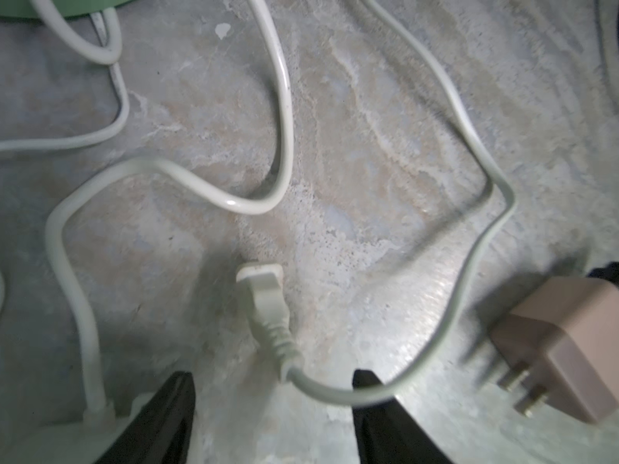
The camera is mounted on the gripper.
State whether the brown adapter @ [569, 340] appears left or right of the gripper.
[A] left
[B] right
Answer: [B] right
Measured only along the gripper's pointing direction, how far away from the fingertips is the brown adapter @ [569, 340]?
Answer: 16 mm
